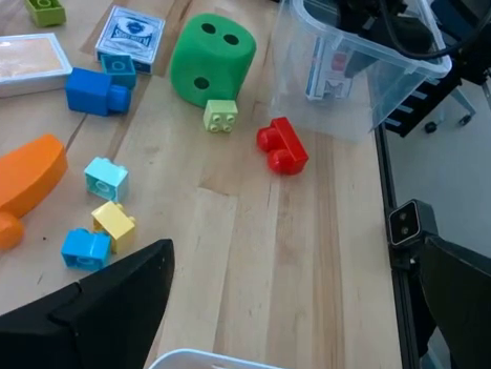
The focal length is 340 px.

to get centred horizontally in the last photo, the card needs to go right.
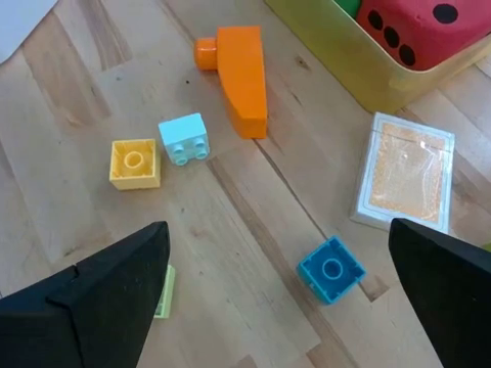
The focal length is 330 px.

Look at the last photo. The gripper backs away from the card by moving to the left.
